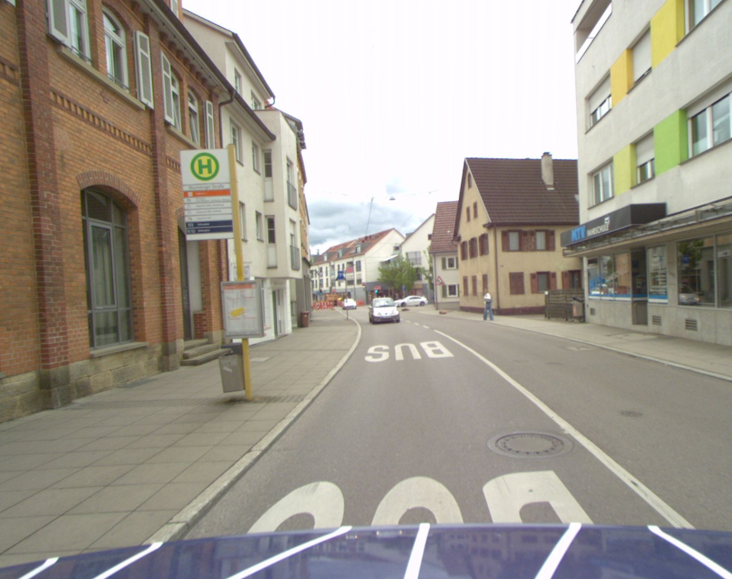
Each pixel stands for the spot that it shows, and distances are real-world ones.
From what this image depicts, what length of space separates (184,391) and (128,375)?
147cm

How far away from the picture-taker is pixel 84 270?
883cm

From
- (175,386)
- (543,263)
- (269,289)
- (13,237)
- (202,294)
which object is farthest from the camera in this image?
(543,263)

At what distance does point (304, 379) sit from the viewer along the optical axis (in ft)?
32.0

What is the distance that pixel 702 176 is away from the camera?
9622 mm

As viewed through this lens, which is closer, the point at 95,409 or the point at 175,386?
the point at 95,409

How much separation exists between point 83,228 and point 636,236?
13901 mm

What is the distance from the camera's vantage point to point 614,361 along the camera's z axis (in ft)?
29.9

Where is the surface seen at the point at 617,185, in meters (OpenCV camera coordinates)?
(8.63, -3.55, 14.22)

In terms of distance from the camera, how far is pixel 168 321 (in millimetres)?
10875

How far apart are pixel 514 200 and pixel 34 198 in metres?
26.2

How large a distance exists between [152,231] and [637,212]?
12.1 m

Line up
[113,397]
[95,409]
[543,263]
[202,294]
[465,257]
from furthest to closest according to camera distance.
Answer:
[465,257] > [543,263] > [202,294] > [113,397] > [95,409]

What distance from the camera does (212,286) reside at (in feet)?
45.4

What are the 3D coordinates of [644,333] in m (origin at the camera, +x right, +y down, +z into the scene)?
(8.58, 1.35, 12.53)

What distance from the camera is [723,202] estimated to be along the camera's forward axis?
9.07m

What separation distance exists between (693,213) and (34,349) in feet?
40.2

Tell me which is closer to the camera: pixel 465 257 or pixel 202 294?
pixel 202 294

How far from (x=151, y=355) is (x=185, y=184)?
15.6 ft

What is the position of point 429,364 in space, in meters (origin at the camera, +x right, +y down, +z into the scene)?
(1.67, 1.84, 10.86)

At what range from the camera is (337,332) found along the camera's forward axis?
76.0 ft

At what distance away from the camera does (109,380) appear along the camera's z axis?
29.4 ft

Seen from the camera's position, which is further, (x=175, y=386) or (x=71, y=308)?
(x=175, y=386)
